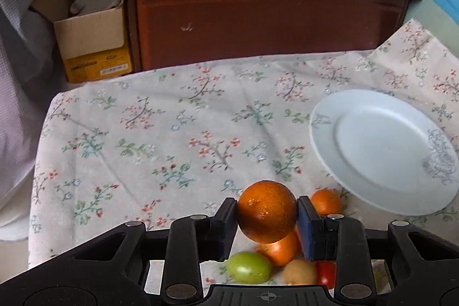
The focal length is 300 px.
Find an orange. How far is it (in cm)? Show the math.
Location: (267, 207)
Opposite edges: (267, 180), (267, 243)
Size in pixels = 243 - 180 = 63 px
True size ~ 3.1 cm
Distance from the camera = focal length * true size / size in pixels = 300 * 3.1 / 63 = 14.8 cm
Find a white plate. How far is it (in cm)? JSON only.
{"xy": [376, 143], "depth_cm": 35.1}
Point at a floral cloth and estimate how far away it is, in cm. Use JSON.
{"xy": [154, 147], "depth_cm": 30.5}
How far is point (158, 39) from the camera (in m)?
0.357
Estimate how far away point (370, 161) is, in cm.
32.8
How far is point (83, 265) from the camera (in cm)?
6.1
